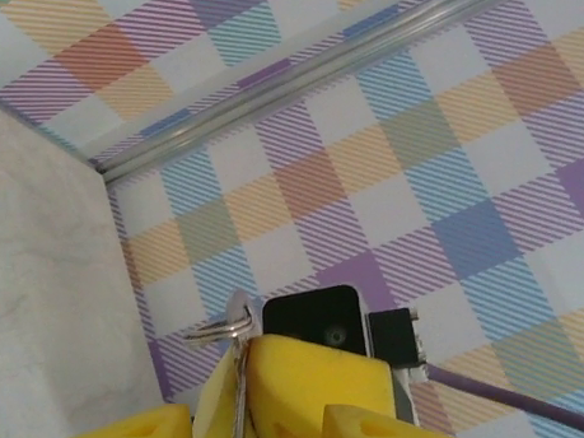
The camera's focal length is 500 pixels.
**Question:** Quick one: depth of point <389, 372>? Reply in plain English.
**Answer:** It's 0.114 m away.

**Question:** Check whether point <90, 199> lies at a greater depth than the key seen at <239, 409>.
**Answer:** Yep.

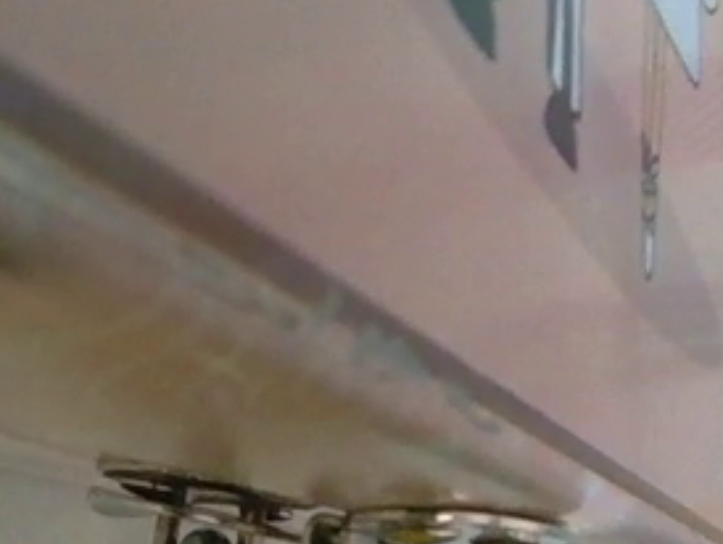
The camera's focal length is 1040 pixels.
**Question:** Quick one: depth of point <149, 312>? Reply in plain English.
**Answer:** It's 0.038 m away.

